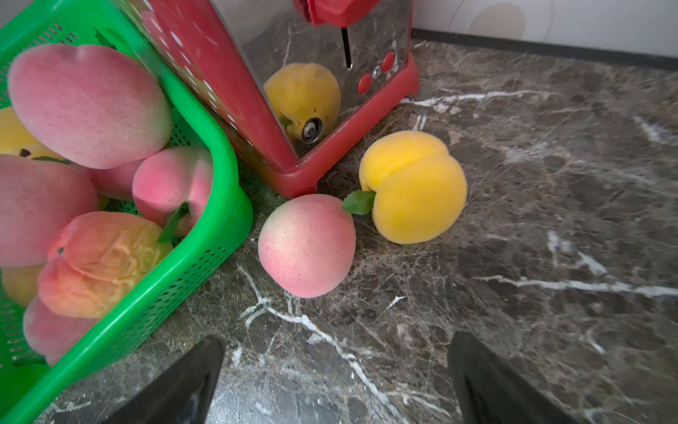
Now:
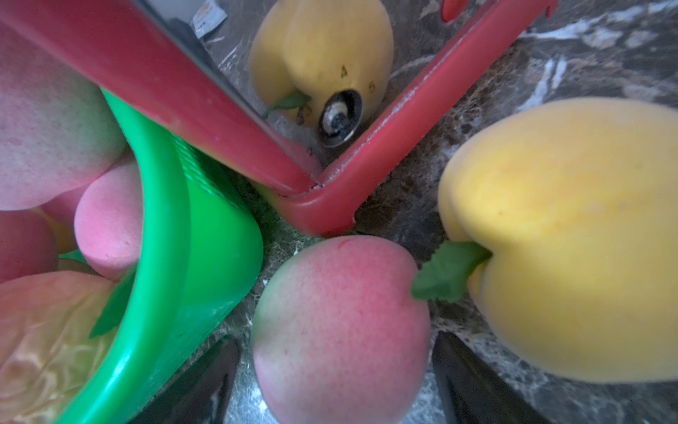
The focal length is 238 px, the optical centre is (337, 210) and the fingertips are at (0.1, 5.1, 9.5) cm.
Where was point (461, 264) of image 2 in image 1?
[364, 197]
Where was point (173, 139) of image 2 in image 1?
[227, 128]
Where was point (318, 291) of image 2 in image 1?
[300, 208]
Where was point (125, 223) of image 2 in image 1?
[176, 181]
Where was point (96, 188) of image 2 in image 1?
[154, 159]
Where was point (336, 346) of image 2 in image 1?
[309, 226]
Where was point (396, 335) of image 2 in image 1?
[337, 226]
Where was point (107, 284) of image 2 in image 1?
[154, 223]
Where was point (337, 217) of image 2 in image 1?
[307, 182]
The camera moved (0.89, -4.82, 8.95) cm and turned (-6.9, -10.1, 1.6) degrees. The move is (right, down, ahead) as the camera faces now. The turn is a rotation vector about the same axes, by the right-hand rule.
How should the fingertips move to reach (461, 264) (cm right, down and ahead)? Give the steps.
Same point in image 1: (364, 197)
Lens distortion: small
Without the rotation = (364, 197) rotated by (6.9, 10.1, -1.6) degrees = (408, 165)
Disparity in y = 165 - 264 = -99 px
Pixels from centre = 165 - 210 = -45 px
Depth = (focal length * move down - pixels from centre * move ahead) / disparity = (238 * (-4.82) - (-45) * 8.95) / (-99) = (-1147.16 - (-402.75)) / (-99) = -744.41 / (-99) = 7.5 cm
Right of the camera = (x - centre x) * depth / focal length = (461 - 337) * 7.5 / 238 = 3.9 cm
Down from the camera = (y - centre y) * depth / focal length = (264 - 210) * 7.5 / 238 = 1.7 cm
Offset = (right, down, depth) - fingertips = (3.9, 1.7, 7.5) - (0.1, 5.1, 9.5) = (3.8, -3.4, -2.0) cm
Between the fingers? no
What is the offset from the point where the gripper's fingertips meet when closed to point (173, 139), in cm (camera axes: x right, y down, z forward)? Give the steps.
Same point in image 1: (227, 128)
Lens distortion: small
Without the rotation = (227, 128) rotated by (6.9, 10.1, -1.6) degrees = (268, 103)
Disparity in x = 268 - 173 = 95 px
Pixels from centre = 268 - 337 = -69 px
Depth = (focal length * move right - pixels from centre * move ahead) / disparity = (238 * 0.89 - (-69) * 8.95) / 95 = (211.82 - (-617.55)) / 95 = 829.37 / 95 = 8.7 cm
Right of the camera ≈ -6.0 cm
Down from the camera ≈ -2.4 cm
Offset = (right, down, depth) - fingertips = (-6.0, -2.4, 8.7) - (0.1, 5.1, 9.5) = (-6.1, -7.5, -0.8) cm
Between the fingers? no
